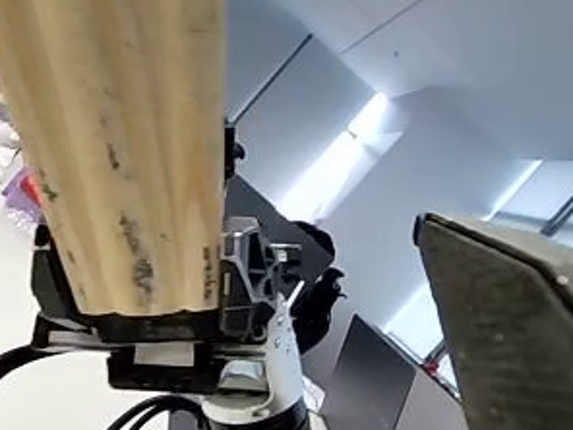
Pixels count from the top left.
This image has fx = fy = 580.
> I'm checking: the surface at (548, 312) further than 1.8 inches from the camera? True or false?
true
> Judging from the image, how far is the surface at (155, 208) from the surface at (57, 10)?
1.6 inches
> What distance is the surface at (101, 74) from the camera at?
3.6 inches
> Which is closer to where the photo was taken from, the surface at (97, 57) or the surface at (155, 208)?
the surface at (97, 57)
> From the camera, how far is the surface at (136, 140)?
4.0 inches
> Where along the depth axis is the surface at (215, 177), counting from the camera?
4.4 inches
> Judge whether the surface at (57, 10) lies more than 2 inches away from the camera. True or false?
true
